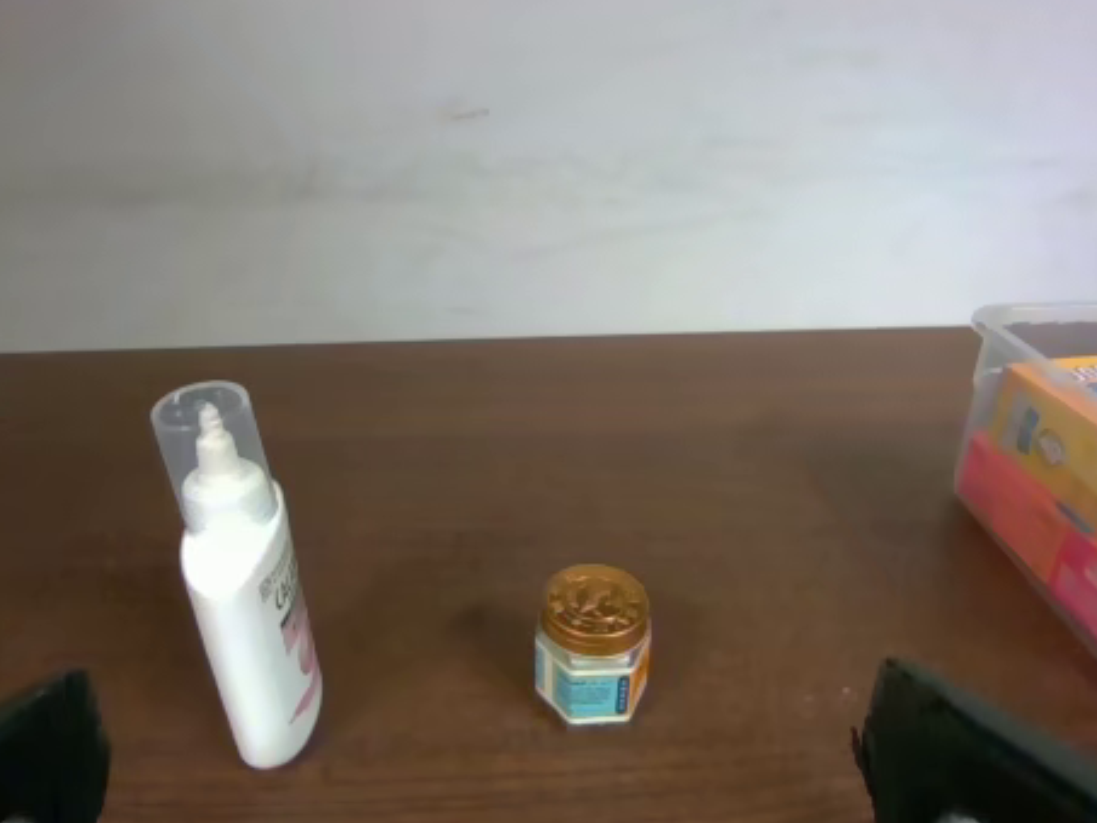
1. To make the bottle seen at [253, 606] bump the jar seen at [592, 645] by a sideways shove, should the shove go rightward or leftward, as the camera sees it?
rightward
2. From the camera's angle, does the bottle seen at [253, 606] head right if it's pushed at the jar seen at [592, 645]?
yes
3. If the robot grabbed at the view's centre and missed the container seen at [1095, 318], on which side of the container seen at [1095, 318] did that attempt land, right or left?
left
